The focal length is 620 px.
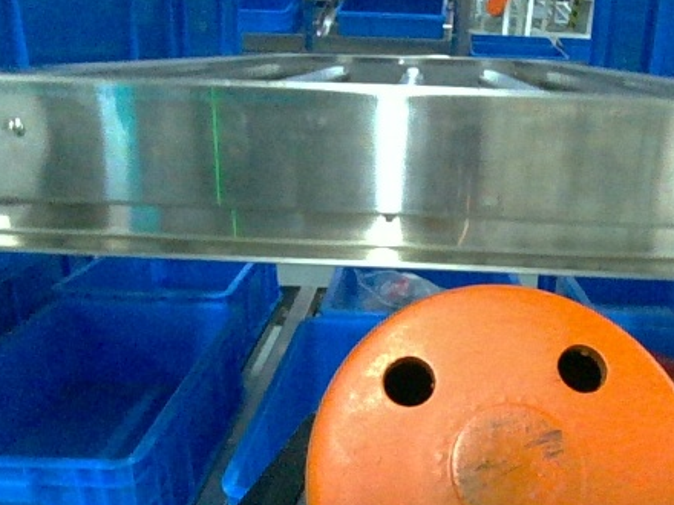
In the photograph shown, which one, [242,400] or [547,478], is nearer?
[547,478]

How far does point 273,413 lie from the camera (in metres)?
0.754

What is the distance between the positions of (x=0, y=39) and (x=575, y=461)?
526 millimetres

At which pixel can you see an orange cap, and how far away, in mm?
(510, 465), 63 mm

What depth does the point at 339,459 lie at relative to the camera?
0.220 ft

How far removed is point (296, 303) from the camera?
1.369 meters

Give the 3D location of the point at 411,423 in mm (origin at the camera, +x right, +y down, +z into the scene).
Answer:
(8, 19, 66)

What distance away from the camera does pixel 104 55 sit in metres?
0.640

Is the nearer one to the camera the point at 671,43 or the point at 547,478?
the point at 547,478

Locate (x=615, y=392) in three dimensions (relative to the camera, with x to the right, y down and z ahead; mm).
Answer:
(30, 15, 64)

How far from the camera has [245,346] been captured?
1109 millimetres

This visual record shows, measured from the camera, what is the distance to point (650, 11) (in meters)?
0.819

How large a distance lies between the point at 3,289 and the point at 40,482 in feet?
2.098

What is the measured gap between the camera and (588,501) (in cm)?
6.1

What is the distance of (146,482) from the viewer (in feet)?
2.175

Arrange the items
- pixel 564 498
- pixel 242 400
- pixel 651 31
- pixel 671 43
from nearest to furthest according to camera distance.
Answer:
pixel 564 498 → pixel 671 43 → pixel 651 31 → pixel 242 400

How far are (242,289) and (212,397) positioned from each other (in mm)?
278
